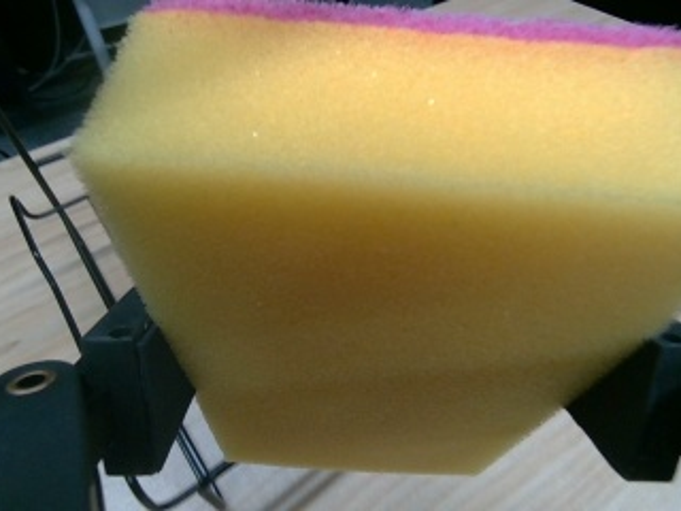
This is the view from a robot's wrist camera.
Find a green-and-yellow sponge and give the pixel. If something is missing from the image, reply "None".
None
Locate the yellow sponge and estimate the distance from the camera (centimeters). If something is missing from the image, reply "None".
(x=416, y=256), 4.5 cm
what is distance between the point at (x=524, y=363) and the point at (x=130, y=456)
6.0 cm
